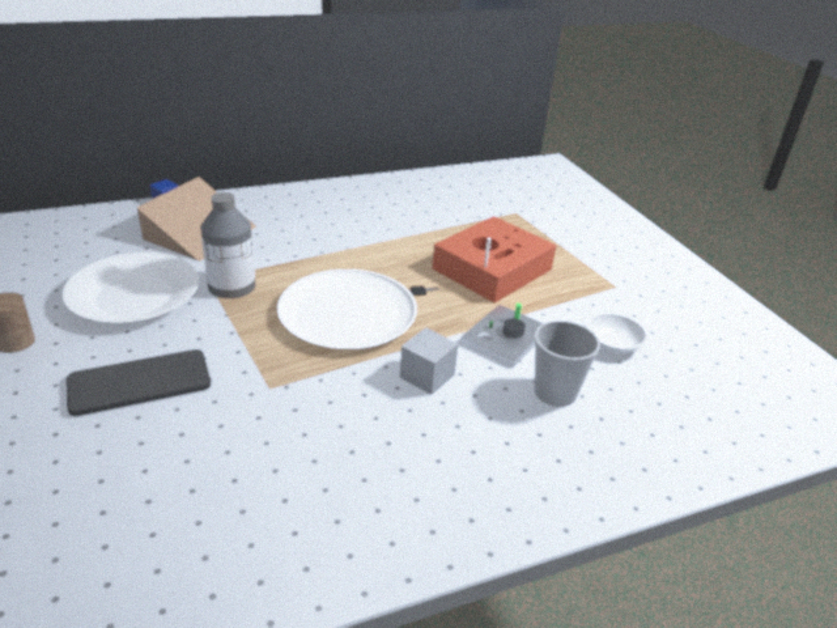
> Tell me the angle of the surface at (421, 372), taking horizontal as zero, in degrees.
90
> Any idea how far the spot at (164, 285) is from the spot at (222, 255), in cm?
11.3
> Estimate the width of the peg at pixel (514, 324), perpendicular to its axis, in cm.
2.9
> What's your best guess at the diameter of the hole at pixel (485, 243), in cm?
4.1
